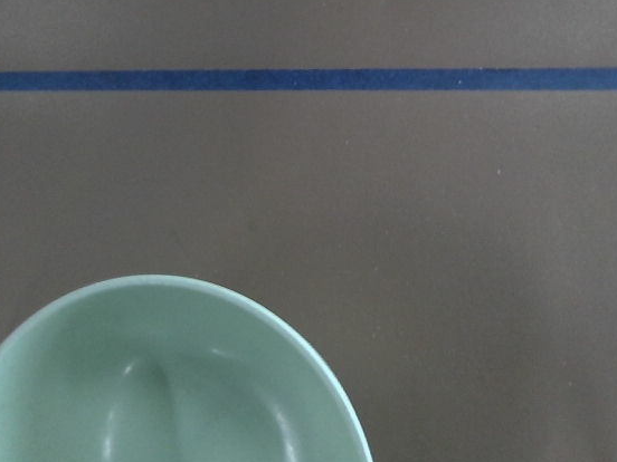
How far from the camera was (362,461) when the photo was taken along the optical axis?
0.537ft

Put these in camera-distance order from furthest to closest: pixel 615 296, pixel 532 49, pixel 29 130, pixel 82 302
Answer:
pixel 29 130
pixel 532 49
pixel 615 296
pixel 82 302

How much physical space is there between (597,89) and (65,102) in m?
0.23

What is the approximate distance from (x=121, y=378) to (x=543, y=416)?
156mm

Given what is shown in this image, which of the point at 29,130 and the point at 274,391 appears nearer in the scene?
the point at 274,391

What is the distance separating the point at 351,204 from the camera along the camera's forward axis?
21.2cm

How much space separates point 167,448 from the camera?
19.8 centimetres

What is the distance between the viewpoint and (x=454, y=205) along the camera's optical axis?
206mm

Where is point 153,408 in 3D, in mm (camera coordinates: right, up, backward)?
(-58, -67, -198)

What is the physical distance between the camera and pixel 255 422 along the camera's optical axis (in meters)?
0.20

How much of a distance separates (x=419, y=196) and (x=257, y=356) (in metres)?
0.09

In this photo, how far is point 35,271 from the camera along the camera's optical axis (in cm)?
23.0

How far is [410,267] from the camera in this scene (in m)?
0.20

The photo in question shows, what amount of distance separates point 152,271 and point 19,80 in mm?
116

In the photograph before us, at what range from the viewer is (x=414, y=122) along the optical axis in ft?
0.70

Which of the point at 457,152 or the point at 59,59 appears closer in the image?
the point at 457,152

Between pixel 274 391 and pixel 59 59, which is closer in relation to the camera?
pixel 274 391

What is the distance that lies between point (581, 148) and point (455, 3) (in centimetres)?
8.2

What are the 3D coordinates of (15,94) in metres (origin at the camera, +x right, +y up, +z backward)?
(-0.137, 0.064, -0.246)

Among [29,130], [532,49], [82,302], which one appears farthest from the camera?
[29,130]

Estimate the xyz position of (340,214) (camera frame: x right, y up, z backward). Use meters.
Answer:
(0.013, 0.007, -0.212)

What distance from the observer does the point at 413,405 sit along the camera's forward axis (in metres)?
0.20
